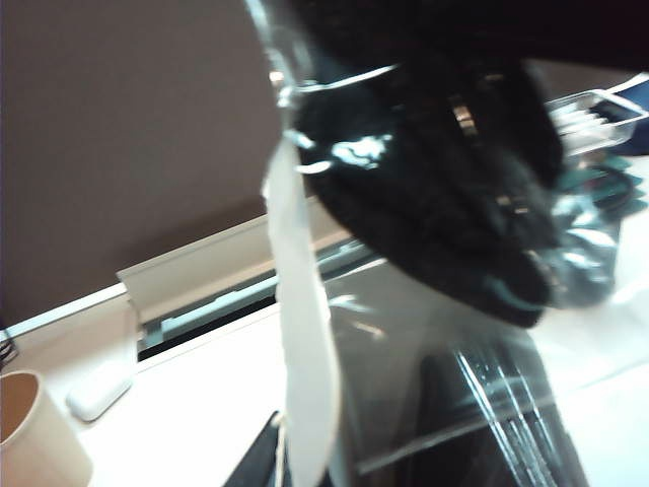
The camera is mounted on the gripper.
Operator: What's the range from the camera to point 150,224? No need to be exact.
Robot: 21 in from the camera.
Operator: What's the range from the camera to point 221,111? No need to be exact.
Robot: 20 in from the camera.
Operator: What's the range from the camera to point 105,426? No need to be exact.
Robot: 16 in from the camera.
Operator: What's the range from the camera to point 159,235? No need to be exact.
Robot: 22 in from the camera.
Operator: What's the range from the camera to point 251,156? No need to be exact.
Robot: 21 in from the camera.
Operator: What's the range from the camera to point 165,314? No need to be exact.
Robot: 21 in from the camera.
